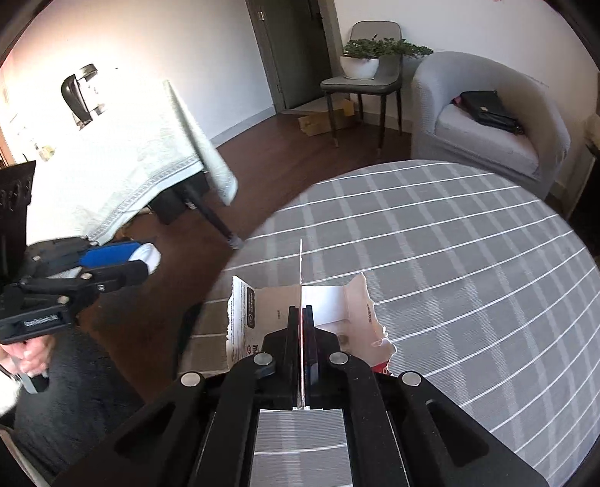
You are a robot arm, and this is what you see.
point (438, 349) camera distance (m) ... 0.134
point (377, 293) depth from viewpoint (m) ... 0.174
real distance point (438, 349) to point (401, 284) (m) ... 0.061
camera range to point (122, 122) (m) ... 0.389
